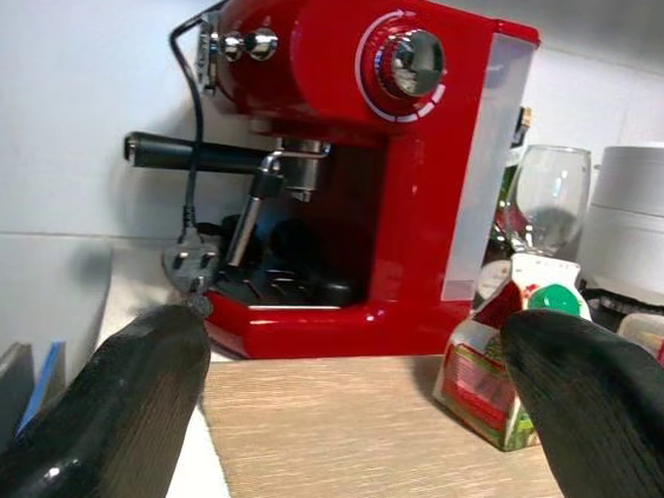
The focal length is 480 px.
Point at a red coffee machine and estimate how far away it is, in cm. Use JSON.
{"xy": [385, 95], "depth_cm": 33.7}
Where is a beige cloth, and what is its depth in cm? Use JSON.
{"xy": [346, 466], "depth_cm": 25.4}
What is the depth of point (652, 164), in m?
0.51
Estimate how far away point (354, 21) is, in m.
0.32
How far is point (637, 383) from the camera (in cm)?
6.5
